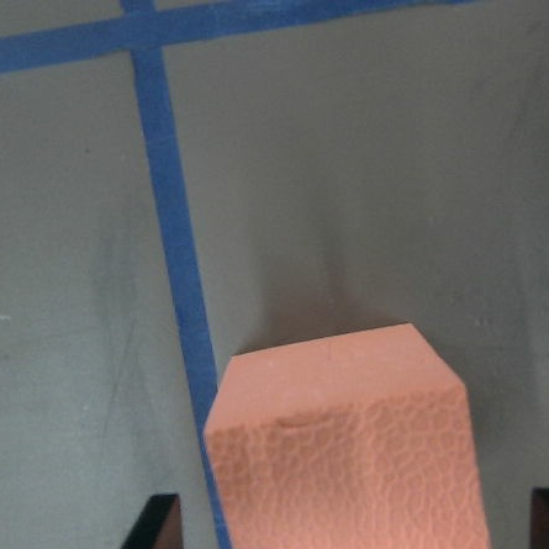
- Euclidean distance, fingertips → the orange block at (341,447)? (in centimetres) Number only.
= 3.9
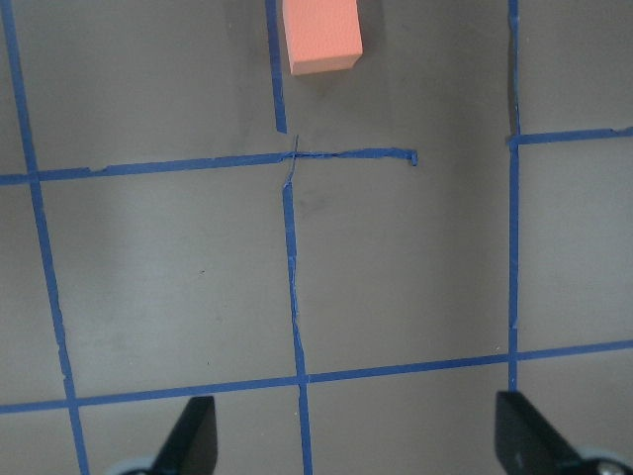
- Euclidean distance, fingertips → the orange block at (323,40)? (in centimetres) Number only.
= 31.8
